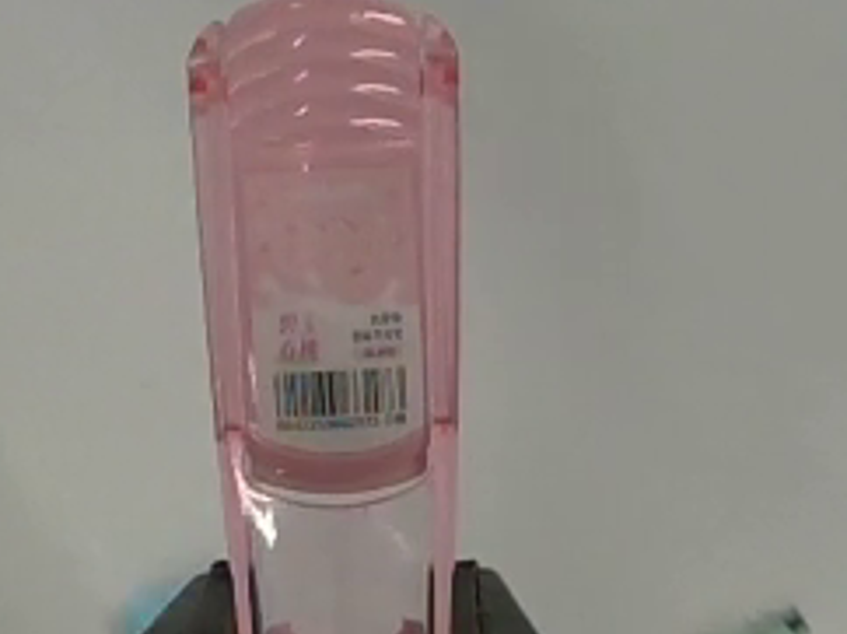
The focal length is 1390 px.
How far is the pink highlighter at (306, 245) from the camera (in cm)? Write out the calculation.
True size ≈ 2.6 cm
Edge pixels: (201, 245), (456, 245)
Size in the image = 456 − 201 = 255 px
Depth = focal length × true size / size in the image = 1390 × 2.6 / 255 = 14.2 cm
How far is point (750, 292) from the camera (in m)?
0.370
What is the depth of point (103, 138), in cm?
39.7
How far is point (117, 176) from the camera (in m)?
0.392
